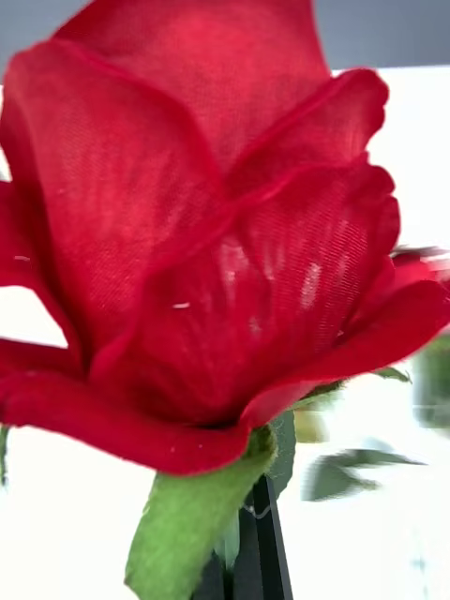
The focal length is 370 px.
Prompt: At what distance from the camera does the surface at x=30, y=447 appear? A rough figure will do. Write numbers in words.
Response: Eleven inches.

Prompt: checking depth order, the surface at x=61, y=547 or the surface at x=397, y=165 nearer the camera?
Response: The surface at x=61, y=547.

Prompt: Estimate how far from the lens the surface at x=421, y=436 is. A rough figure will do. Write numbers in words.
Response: Twelve inches.

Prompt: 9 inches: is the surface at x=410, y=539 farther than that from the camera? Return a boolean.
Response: True

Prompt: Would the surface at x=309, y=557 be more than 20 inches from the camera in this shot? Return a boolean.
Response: False

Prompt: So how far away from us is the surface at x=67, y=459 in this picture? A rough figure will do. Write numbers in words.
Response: Eleven inches.

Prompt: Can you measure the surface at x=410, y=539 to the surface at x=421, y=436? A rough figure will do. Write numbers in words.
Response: Three inches.

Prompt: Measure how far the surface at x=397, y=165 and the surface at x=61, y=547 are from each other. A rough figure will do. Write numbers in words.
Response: Seventeen inches.

